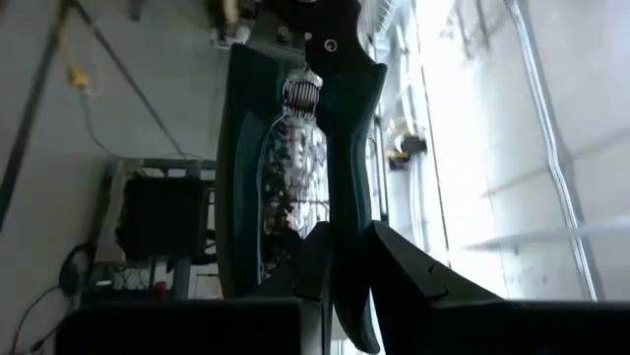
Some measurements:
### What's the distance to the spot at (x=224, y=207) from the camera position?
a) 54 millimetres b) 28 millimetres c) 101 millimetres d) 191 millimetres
c)

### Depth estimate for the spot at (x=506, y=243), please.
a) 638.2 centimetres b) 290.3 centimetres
b)

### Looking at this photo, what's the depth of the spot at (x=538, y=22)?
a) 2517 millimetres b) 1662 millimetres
a)

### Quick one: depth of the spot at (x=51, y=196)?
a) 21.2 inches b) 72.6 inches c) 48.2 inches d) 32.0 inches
b)

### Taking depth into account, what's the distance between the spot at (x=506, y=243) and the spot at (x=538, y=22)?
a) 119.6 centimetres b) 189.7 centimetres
b)

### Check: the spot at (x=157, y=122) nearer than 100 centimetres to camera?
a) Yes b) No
b)

